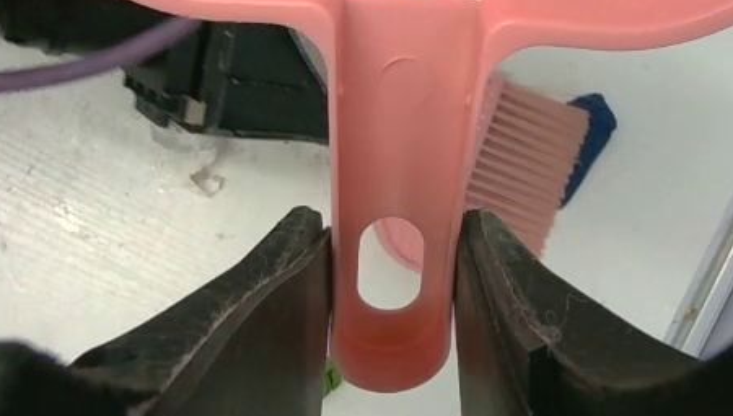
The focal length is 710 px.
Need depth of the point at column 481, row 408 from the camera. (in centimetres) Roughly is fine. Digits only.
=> 12
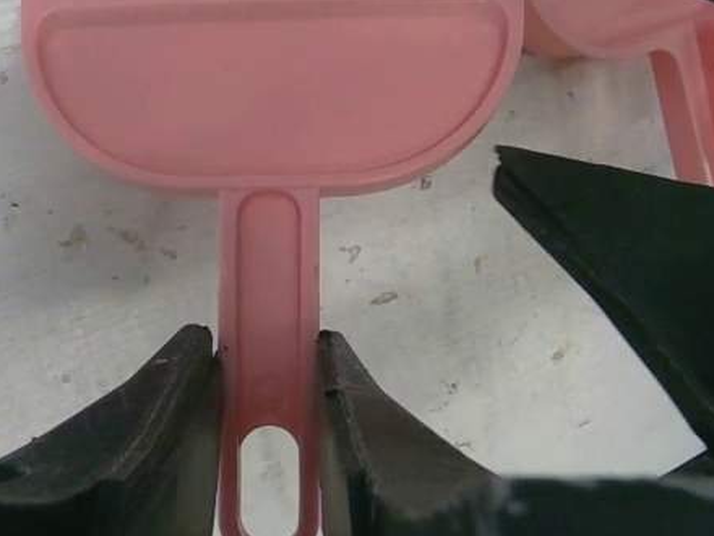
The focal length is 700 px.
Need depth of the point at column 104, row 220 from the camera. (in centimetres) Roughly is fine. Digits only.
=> 21
